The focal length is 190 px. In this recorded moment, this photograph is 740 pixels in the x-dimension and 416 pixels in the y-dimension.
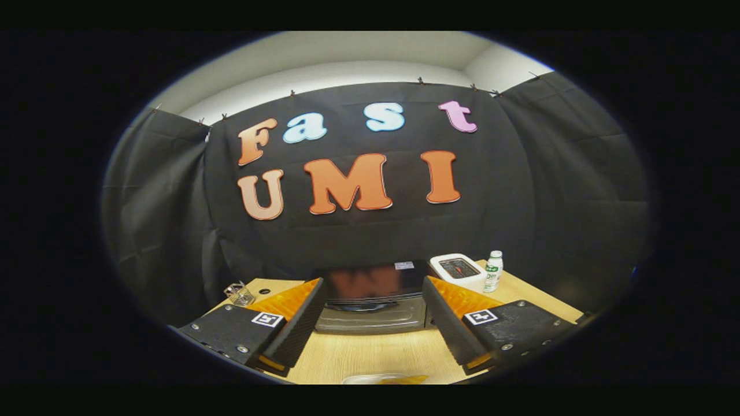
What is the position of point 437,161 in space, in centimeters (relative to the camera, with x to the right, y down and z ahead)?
(31.5, -31.0, 86.9)

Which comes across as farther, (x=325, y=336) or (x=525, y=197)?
(x=525, y=197)

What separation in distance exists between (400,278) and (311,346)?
1.166 feet

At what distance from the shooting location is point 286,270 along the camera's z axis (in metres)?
0.96

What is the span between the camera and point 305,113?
86.3 centimetres

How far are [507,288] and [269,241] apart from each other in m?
1.20

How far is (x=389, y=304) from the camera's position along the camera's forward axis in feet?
1.30

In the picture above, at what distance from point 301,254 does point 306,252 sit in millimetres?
37

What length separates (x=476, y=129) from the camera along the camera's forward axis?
840 millimetres

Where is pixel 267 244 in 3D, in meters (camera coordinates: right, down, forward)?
(-0.612, 0.187, 0.955)

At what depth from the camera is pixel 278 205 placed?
0.93 meters

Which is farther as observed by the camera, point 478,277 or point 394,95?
point 394,95

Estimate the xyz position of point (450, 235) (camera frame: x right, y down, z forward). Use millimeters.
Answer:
(383, 115, 902)

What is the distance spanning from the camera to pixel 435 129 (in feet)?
2.79

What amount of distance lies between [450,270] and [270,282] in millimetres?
934

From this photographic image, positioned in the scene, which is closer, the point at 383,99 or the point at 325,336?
the point at 325,336

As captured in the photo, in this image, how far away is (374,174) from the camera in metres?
0.89

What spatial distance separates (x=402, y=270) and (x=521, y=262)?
2.904 feet

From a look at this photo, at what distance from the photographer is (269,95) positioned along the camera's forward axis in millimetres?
878

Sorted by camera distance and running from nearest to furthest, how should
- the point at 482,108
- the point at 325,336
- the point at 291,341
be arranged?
the point at 291,341, the point at 325,336, the point at 482,108

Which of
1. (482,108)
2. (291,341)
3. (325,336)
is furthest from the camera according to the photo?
(482,108)

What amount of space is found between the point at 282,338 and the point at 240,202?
3.852 ft

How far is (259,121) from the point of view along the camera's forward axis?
86.6 centimetres
